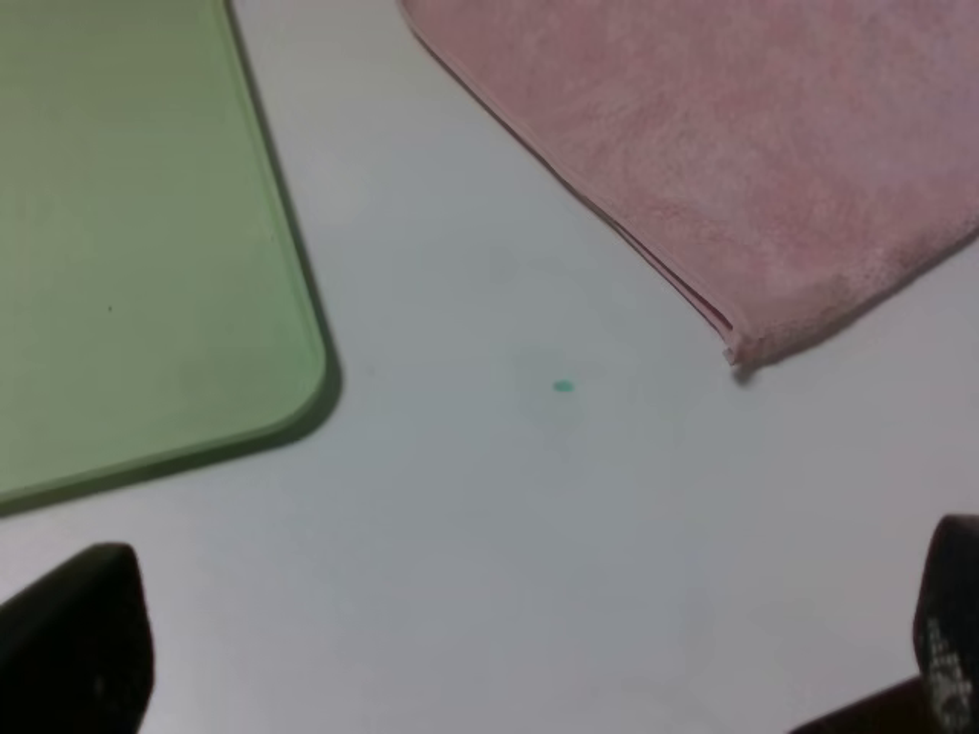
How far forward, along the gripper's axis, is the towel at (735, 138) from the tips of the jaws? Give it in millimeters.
around 401 millimeters
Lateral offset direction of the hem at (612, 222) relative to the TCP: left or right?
right
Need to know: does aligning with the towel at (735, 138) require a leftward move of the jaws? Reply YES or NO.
NO
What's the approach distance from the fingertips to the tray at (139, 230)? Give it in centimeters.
around 33.5 centimeters
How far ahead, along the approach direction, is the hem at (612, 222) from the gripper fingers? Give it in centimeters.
around 35.7 centimeters
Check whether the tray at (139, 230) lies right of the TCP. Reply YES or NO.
NO
